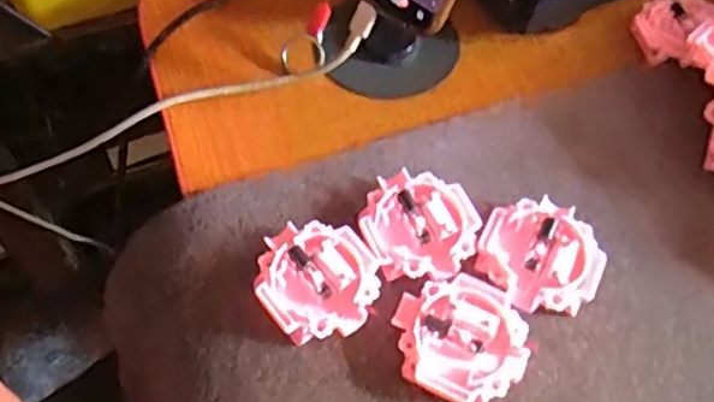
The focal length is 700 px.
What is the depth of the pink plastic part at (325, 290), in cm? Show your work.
Opposite edges: (253, 282), (381, 282)
True size ≈ 5.8 cm
Size in the image = 381 − 253 = 128 px
Depth = focal length × true size ÷ size in the image = 700 × 5.8 ÷ 128 = 31.7 cm
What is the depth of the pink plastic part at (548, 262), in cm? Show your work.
Opposite edges: (474, 259), (607, 258)
True size ≈ 6.1 cm
Size in the image = √((607 − 474)² + (259 − 258)²) = 133 px
Depth = focal length × true size ÷ size in the image = 700 × 6.1 ÷ 133 = 32.1 cm
